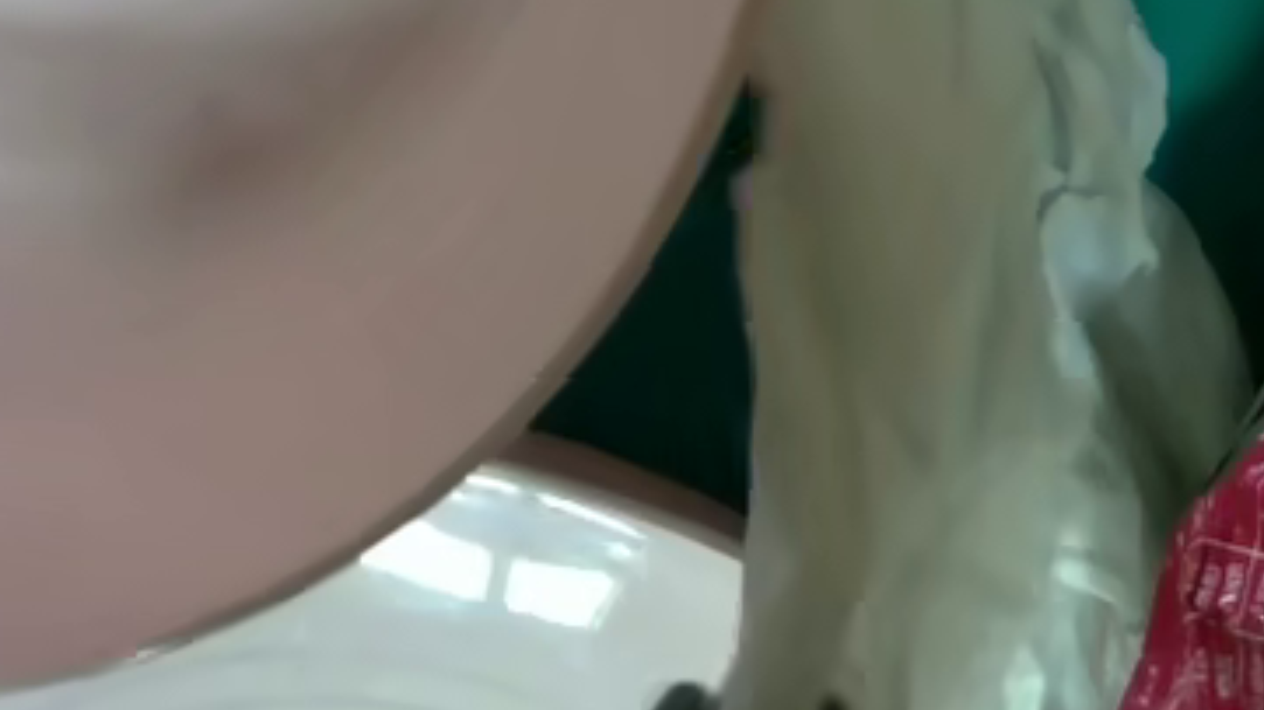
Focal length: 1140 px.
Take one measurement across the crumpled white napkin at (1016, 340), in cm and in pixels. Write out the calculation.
Physical span ≈ 4.7 cm
Endpoints: (745, 331), (1239, 348)
Span in the image = √((1239 − 745)² + (348 − 331)²) = 494 px
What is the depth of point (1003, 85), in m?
0.093
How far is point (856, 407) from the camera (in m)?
0.096
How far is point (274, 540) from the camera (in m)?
0.070
